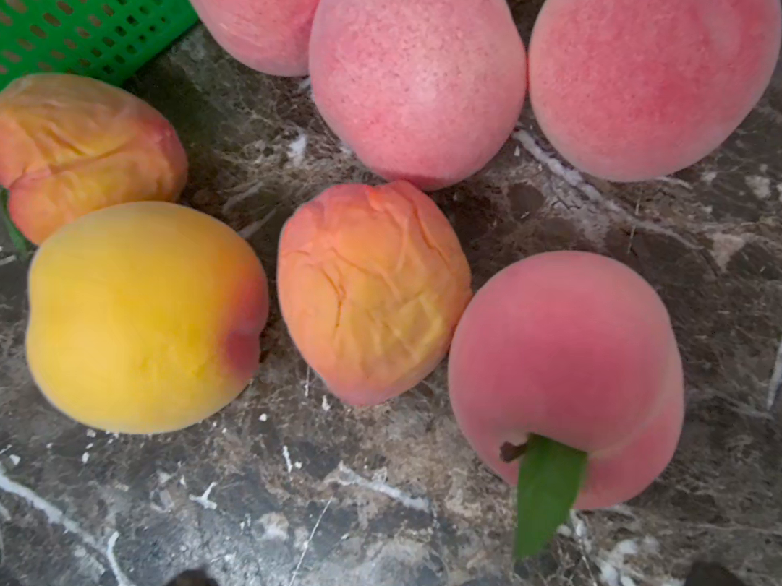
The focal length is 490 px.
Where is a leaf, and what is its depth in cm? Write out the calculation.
Pixel: (553, 464)
Endpoints: (523, 557), (561, 444)
Span in the image = √((561 - 523)² + (557 - 444)²) = 119 px
Physical span ≈ 3.2 cm
Depth = focal length × physical span / span in the image = 490 × 3.2 / 119 = 13.2 cm
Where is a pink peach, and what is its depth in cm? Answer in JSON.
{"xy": [659, 24], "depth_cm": 14.4}
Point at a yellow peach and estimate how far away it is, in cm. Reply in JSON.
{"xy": [147, 283], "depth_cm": 15.9}
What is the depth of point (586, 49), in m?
0.153
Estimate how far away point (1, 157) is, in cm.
18.3
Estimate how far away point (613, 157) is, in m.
0.171
